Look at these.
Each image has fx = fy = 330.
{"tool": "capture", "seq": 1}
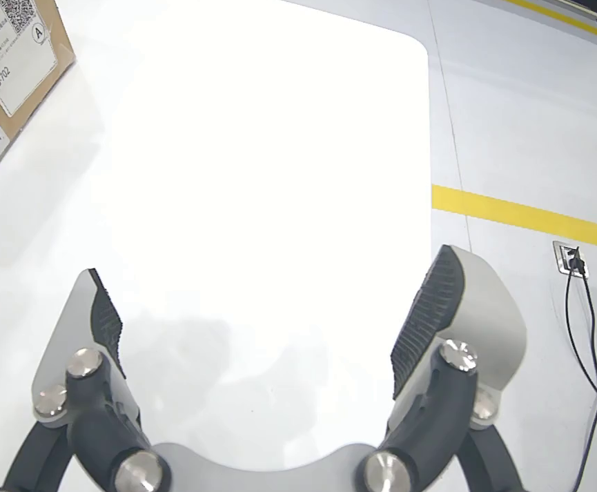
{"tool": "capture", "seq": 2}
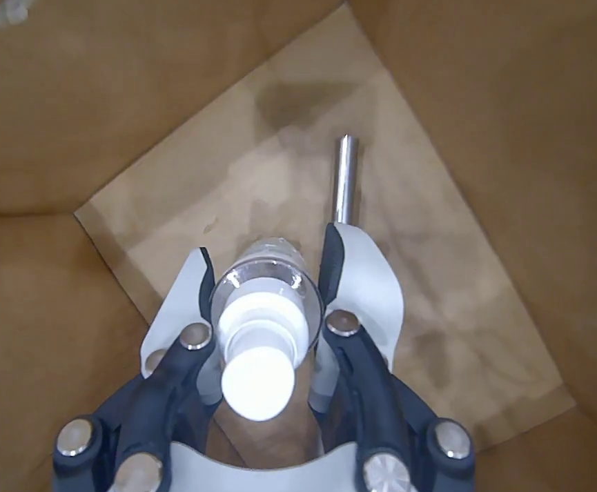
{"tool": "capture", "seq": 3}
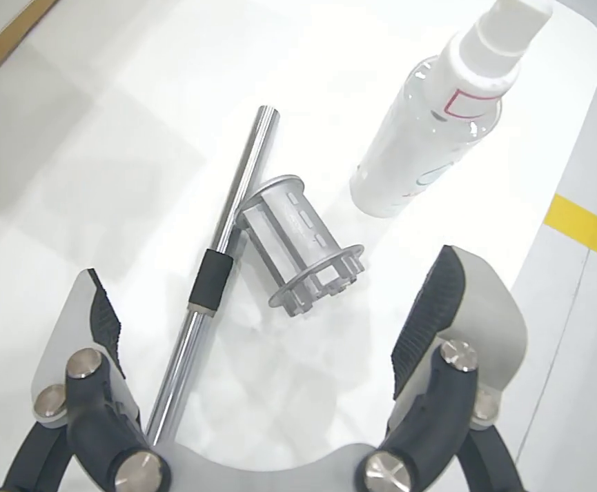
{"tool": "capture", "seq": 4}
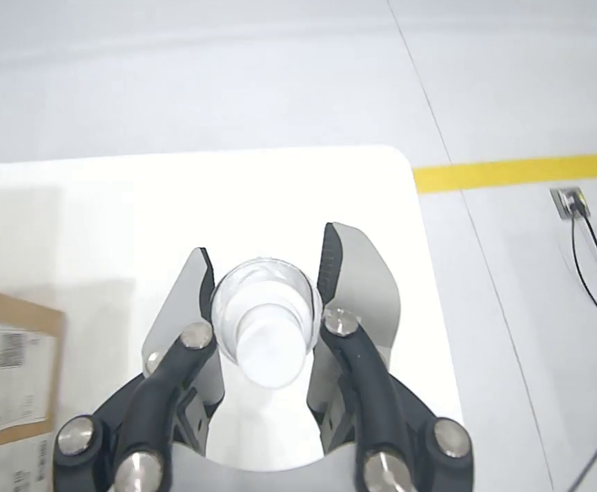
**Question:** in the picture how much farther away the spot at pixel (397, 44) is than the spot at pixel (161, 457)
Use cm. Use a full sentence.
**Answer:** Behind the spot at pixel (161, 457), at a greater camera distance, sits the spot at pixel (397, 44), by 126.1 cm.

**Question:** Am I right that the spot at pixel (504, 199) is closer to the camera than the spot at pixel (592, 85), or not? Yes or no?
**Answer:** yes

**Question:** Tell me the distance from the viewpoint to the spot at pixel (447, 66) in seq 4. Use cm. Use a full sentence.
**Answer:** The scene depth at the spot at pixel (447, 66) in seq 4 is 130.7 cm.

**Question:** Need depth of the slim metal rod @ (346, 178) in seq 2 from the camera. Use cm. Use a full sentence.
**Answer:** The slim metal rod @ (346, 178) in seq 2 appears at a camera distance of 20.1 cm.

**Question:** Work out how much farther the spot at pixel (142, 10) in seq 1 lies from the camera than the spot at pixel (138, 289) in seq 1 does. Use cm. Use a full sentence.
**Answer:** The spot at pixel (142, 10) in seq 1 is more remote from the camera than the spot at pixel (138, 289) in seq 1 by 11.8 cm.

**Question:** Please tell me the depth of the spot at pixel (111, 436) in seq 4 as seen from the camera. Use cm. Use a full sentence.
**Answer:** The range from the camera to the spot at pixel (111, 436) in seq 4 is 7.3 cm.

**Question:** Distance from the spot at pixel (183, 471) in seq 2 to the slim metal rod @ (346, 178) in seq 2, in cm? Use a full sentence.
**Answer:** Between the slim metal rod @ (346, 178) in seq 2 and the spot at pixel (183, 471) in seq 2, the distance is 16.8 cm.

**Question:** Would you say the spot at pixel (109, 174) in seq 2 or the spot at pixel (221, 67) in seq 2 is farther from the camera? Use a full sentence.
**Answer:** Depth comparison of the spot at pixel (109, 174) in seq 2 and the spot at pixel (221, 67) in seq 2: the farther is the spot at pixel (109, 174) in seq 2.

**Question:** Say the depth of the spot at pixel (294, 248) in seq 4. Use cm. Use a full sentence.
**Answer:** Seen from the camera, the spot at pixel (294, 248) in seq 4 lies at a depth of 36.2 cm.

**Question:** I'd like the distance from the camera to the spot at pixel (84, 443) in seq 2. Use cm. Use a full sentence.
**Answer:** The spot at pixel (84, 443) in seq 2 sits 6.4 cm from the camera.

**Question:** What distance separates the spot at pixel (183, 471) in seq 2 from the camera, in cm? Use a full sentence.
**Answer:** The distance between the camera and the spot at pixel (183, 471) in seq 2 comes out to 6.1 cm.

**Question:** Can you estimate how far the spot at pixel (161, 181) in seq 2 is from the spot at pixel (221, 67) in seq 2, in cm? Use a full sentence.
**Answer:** The segment joining the spot at pixel (221, 67) in seq 2 and the spot at pixel (161, 181) in seq 2 has a length of 8.6 cm.

